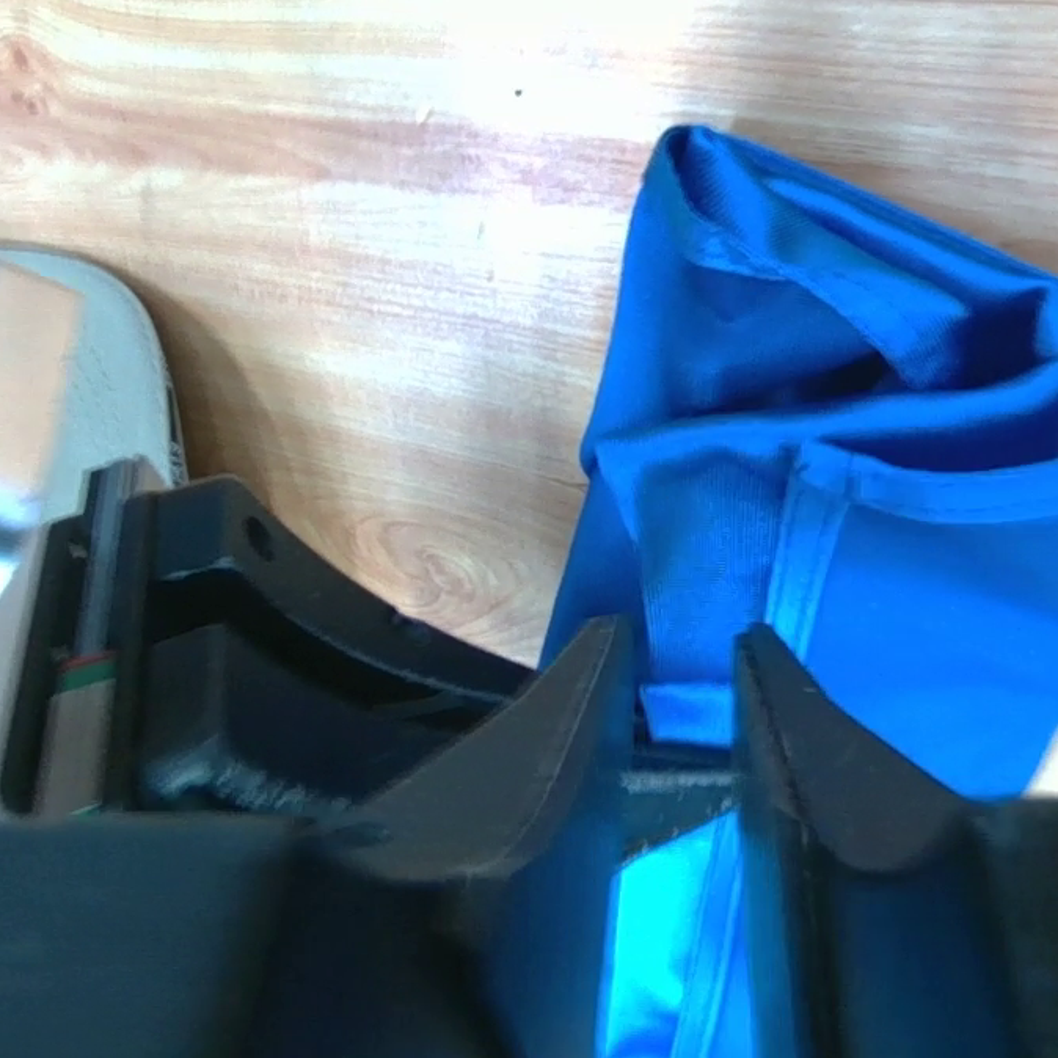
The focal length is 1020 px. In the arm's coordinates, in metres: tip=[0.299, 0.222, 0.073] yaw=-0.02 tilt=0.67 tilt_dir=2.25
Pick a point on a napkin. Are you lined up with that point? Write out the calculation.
Napkin: at (941, 504)
Going straight down, the gripper lands at: (777, 546)
Error right in the picture ~ 0.029 m
Error up in the picture ~ 0.013 m
Picture right, in the arm's axes = (cos(yaw), sin(yaw)) = (cos(-0.02), sin(-0.02)) = (1.000, -0.020)
Picture up, in the arm's axes = (-sin(yaw), cos(yaw)) = (0.020, 1.000)
Move = error right * picture right + error up * picture up = 0.029 * (1.000, -0.020) + 0.013 * (0.020, 1.000) = (0.029, 0.012) m
Target = tip + move = (0.299, 0.222) + (0.029, 0.012) = (0.328, 0.234) m
Distance to move = sqrt(0.029**2 + 0.012**2) = 0.031 m
Lined up (within 0.02 m)? 0.031 >= 0.02, so no
